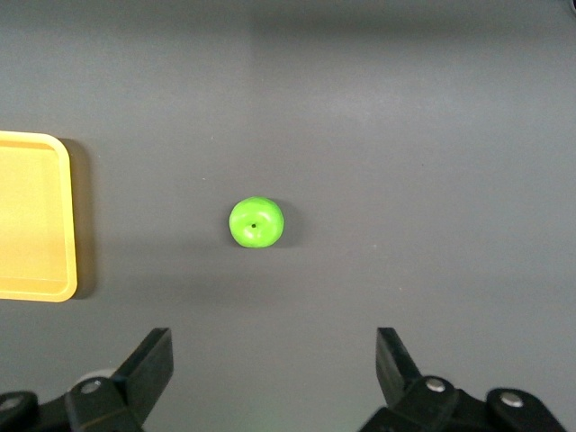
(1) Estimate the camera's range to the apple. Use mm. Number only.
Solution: 488
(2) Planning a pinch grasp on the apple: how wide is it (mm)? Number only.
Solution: 80
